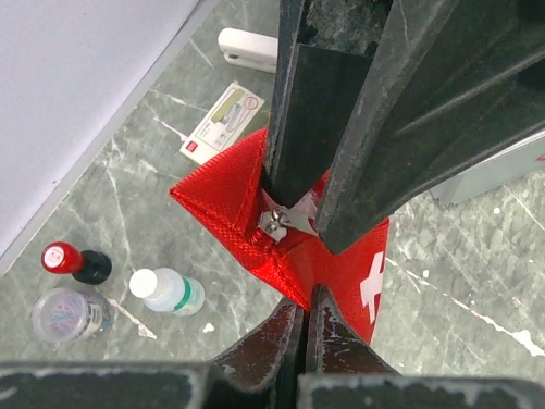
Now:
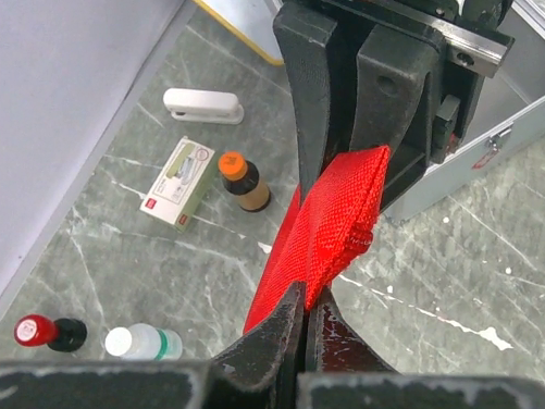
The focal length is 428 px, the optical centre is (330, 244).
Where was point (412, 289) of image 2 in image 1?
[449, 278]
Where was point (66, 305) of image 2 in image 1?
[94, 237]
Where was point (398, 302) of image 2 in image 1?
[432, 289]
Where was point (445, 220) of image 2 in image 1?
[496, 210]
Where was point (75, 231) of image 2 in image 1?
[112, 164]
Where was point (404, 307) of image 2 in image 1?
[437, 294]
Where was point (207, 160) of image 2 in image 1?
[255, 109]
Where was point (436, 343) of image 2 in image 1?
[466, 337]
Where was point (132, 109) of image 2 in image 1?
[184, 45]
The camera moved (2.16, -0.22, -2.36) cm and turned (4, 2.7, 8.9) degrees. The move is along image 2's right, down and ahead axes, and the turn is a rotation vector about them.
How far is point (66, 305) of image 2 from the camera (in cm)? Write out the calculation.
Match in image 1: (94, 237)
Lens distortion: small
Without the rotation = (94, 237) rotated by (-4, -2.7, -8.9) degrees = (70, 306)
Parallax in x = 70 - 66 = 4 px, too small to triangulate
Estimated depth ≈ 54.8 cm
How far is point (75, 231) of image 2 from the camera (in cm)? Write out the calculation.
Match in image 1: (112, 164)
Lens distortion: small
Without the rotation = (112, 164) rotated by (-4, -2.7, -8.9) degrees = (80, 230)
Parallax in x = 80 - 75 = 5 px, too small to triangulate
Estimated depth ≈ 57.7 cm
